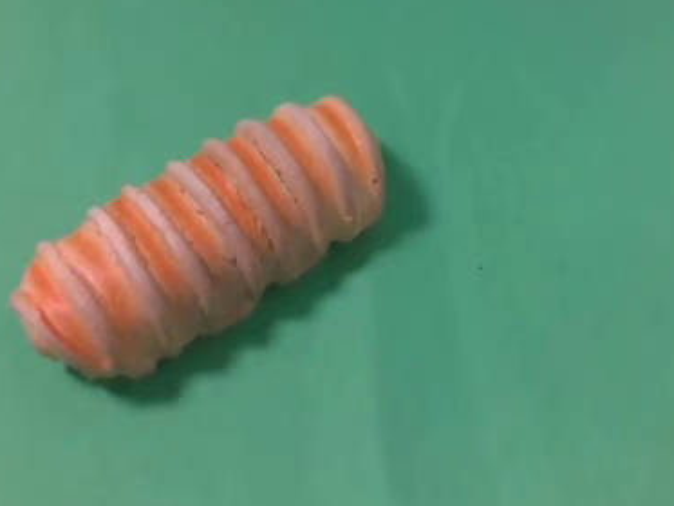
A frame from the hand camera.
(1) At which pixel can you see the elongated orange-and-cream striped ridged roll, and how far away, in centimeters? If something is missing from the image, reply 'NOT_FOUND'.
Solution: 201,239, 38 centimetres
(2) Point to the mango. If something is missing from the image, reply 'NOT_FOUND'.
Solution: NOT_FOUND
